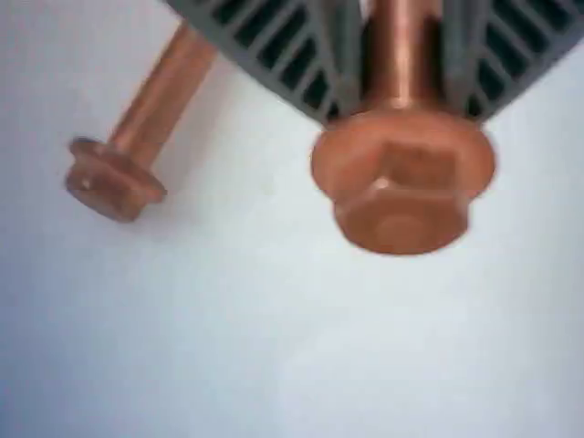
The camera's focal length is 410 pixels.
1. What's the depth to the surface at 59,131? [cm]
21.1 cm from the camera.
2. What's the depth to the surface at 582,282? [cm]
19.4 cm from the camera.
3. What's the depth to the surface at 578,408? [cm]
21.0 cm from the camera.
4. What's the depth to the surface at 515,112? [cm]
18.1 cm from the camera.
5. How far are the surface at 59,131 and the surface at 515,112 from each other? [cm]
21.8 cm
